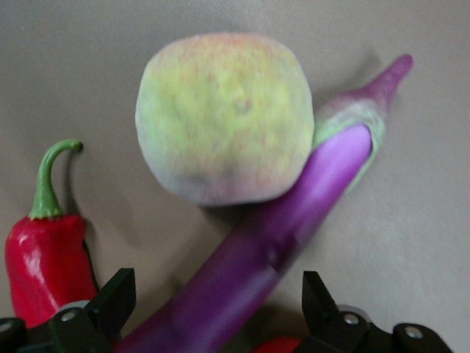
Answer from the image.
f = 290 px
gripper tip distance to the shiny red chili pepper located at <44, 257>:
10 centimetres
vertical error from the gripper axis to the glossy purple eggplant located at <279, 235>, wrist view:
4 centimetres up
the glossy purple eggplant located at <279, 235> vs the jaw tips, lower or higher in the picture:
higher
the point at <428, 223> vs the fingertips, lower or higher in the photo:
higher
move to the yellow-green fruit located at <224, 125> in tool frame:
1 centimetre to the right, 9 centimetres up and 6 centimetres back
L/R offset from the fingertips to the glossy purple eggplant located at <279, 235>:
3 centimetres to the right
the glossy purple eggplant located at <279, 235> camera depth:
13 centimetres
